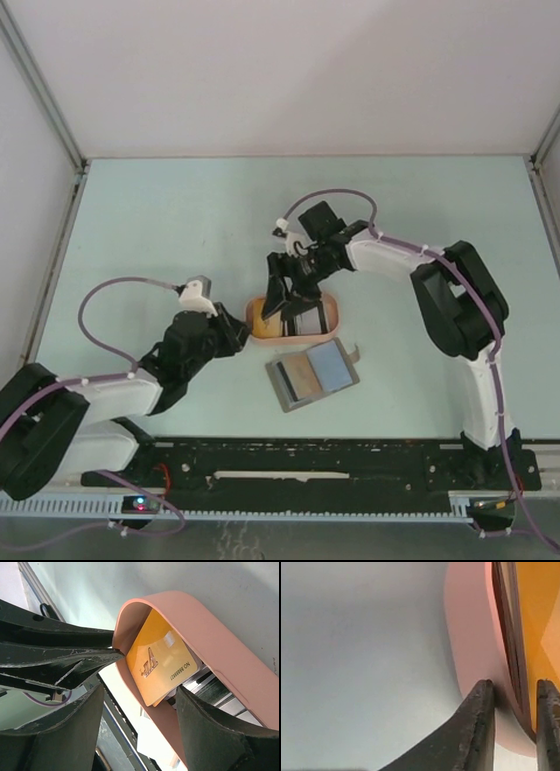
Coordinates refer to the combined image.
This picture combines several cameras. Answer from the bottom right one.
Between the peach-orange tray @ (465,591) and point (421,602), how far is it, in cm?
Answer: It's about 3.2 centimetres.
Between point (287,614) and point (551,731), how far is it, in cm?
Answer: It's about 10.0 centimetres.
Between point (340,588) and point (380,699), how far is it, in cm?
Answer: It's about 4.1 centimetres.
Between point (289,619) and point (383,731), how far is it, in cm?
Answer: It's about 4.9 centimetres.
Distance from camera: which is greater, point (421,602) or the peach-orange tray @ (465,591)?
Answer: Looks like point (421,602).
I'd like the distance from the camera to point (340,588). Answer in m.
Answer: 0.167 metres or so.
